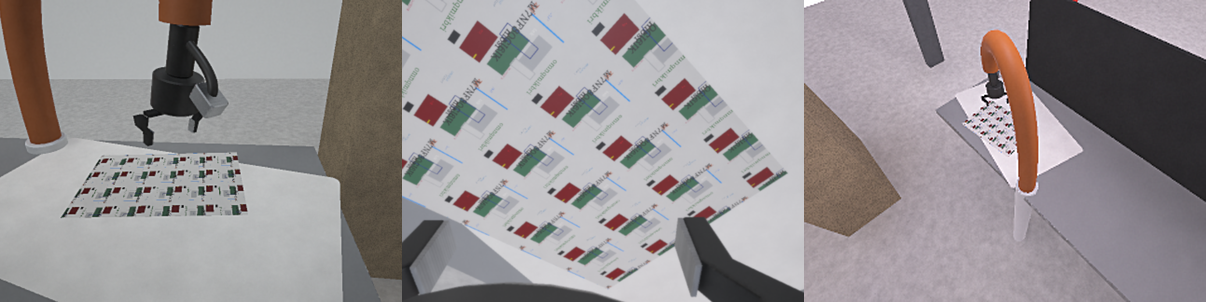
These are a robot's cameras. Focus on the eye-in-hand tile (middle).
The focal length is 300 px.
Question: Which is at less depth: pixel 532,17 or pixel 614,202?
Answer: pixel 532,17

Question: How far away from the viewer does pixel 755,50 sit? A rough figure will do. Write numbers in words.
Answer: one hundred eighty-six millimetres

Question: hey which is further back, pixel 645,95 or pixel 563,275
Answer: pixel 563,275

